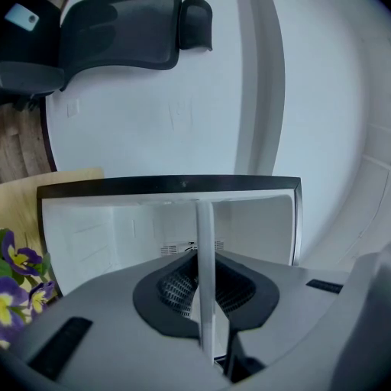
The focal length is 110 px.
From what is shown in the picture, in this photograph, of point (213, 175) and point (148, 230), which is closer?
point (213, 175)

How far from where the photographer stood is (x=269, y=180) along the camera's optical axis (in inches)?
5.72

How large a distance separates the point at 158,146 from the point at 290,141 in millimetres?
678

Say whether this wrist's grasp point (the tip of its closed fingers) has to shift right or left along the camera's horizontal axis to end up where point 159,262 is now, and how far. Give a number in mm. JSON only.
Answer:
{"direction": "left", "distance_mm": 40}

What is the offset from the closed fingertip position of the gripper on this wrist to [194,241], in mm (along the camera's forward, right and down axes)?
(219, -15, 85)

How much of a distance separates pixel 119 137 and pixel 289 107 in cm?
82.9

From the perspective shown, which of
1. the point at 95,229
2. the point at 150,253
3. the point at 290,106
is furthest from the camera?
the point at 290,106

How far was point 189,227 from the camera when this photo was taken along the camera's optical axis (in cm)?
32.9

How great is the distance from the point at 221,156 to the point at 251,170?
0.24 m

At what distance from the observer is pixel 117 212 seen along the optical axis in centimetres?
29.8

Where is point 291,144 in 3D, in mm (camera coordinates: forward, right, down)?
(472, 506, -270)

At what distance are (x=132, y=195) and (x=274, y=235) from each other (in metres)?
0.23

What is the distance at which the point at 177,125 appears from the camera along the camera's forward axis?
1.603ft

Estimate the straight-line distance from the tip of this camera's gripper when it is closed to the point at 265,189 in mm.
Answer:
110

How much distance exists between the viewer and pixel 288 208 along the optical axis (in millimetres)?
157

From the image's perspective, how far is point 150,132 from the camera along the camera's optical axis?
18.89 inches

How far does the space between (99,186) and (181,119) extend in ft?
1.64

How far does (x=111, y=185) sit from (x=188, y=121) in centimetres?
50.4

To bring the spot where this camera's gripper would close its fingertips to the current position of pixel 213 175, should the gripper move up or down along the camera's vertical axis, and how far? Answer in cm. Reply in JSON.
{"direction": "up", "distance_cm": 7.7}

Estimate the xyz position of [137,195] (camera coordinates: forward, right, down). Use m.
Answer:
(0.122, -0.066, 0.000)

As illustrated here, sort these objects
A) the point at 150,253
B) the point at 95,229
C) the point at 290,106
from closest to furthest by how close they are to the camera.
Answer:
the point at 95,229 < the point at 150,253 < the point at 290,106

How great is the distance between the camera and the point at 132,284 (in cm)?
5.4

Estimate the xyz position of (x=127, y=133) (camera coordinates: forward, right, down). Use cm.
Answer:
(46.3, -32.5, -29.4)

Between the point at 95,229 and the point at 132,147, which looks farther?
the point at 132,147

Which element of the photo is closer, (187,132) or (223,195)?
(223,195)

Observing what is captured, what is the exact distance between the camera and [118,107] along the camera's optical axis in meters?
0.40

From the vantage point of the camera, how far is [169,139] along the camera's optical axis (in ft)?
1.68
